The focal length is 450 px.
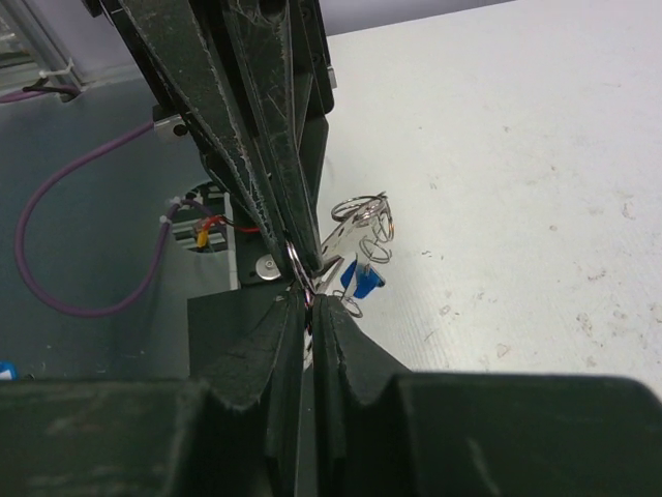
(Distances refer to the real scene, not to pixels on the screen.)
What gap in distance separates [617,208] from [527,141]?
11.7 cm

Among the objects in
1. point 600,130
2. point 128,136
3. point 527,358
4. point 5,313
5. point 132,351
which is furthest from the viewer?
point 128,136

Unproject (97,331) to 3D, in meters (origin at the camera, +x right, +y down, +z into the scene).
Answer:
(-0.232, 0.083, 0.436)

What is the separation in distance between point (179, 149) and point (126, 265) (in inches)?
6.37

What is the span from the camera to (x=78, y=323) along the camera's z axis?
442 mm

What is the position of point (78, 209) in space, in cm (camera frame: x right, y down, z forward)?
(-29.6, -4.5, 51.2)

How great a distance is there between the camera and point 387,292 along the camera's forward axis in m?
0.435

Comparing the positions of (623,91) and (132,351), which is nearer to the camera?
(132,351)

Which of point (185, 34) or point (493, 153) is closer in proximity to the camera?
point (185, 34)

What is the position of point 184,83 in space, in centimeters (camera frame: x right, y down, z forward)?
(-4.4, -4.9, 13.2)

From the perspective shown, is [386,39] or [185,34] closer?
[185,34]

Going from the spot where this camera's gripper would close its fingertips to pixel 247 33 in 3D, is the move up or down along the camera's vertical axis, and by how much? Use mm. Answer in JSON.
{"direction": "up", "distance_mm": 81}

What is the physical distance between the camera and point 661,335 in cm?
39.6

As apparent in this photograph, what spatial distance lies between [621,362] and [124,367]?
443 mm

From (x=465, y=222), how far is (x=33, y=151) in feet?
1.780

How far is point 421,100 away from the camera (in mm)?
555

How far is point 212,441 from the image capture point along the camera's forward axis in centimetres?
4.6

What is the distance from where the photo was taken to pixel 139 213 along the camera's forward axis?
50.3 cm

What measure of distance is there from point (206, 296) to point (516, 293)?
29.8 centimetres

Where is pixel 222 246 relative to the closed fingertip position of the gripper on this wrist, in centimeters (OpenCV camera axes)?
(-10.6, -2.0, 32.0)

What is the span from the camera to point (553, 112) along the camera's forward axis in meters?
0.529

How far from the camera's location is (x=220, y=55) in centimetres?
14.0

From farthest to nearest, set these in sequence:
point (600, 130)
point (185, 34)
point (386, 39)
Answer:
1. point (386, 39)
2. point (600, 130)
3. point (185, 34)

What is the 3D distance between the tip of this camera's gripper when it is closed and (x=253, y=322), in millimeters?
289

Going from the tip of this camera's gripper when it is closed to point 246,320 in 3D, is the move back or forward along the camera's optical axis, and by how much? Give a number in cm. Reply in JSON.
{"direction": "forward", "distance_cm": 27.7}

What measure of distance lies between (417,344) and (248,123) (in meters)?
0.312

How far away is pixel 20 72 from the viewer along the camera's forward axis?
640 millimetres
